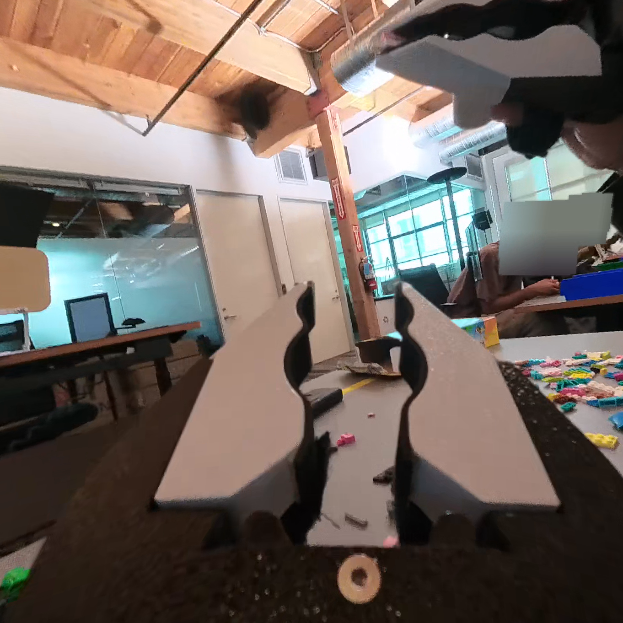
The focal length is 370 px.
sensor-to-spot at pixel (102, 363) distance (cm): 158
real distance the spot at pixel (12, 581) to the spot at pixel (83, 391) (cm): 374
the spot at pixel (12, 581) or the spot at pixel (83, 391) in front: spot at pixel (12, 581)
